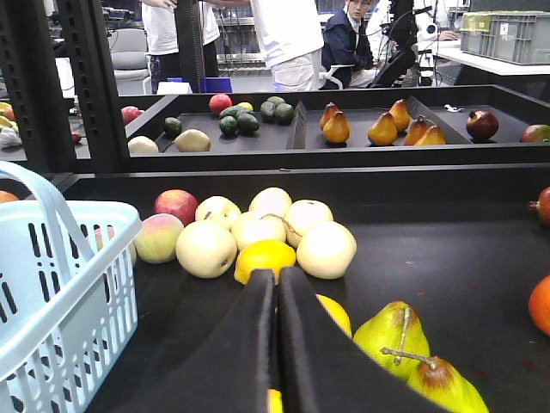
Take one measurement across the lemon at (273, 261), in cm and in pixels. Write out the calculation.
Physical size ≈ 8.1 cm
Edge pixels: (236, 261), (295, 261)
Size in pixels = 295 - 236 = 59 px
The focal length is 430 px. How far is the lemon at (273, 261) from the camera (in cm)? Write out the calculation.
Depth = focal length · physical size / size in pixels = 430 · 8.1 / 59 = 59.0 cm
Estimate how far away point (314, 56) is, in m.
1.86
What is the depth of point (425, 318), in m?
0.53
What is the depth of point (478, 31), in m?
2.39
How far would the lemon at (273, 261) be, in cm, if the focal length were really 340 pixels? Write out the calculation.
Depth = focal length · physical size / size in pixels = 340 · 8.1 / 59 = 46.7 cm
